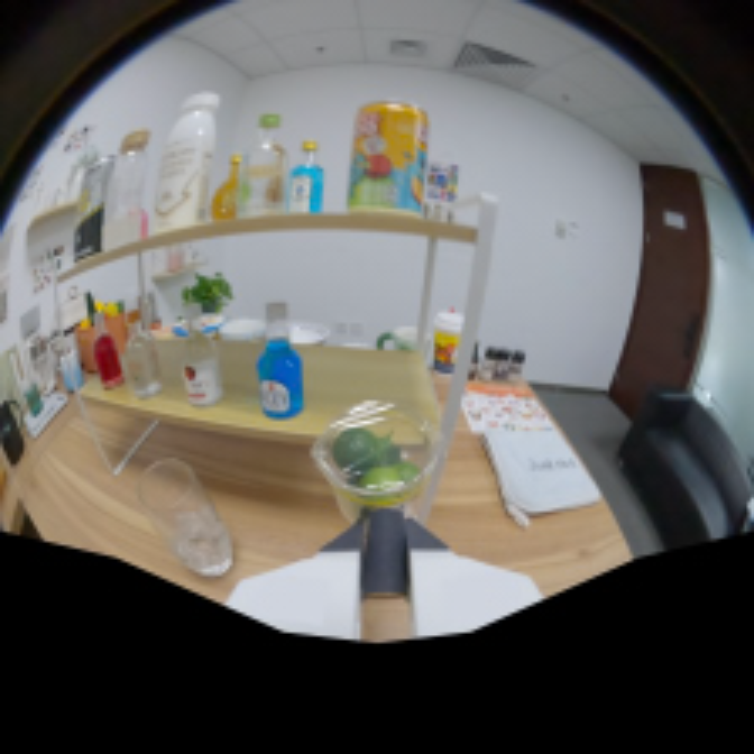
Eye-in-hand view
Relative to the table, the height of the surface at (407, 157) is 372 mm.
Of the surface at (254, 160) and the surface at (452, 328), the surface at (452, 328) is lower.
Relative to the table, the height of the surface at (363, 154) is 373 mm.
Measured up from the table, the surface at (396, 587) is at 205 mm.
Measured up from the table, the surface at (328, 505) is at 0 mm.
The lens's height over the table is 312 mm.
